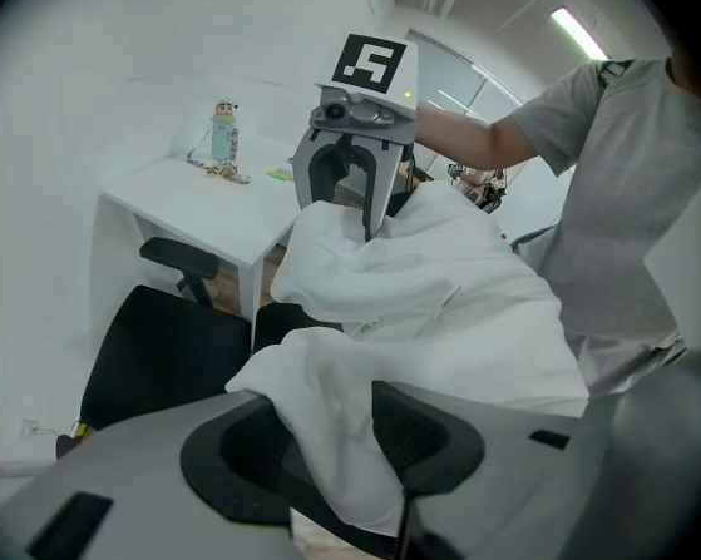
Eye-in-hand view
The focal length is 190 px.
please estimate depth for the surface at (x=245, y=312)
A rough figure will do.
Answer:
23 in
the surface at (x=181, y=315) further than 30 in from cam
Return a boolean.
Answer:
False
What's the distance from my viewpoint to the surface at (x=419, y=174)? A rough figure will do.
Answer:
76 in
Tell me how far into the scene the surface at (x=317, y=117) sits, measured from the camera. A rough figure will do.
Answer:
6 in
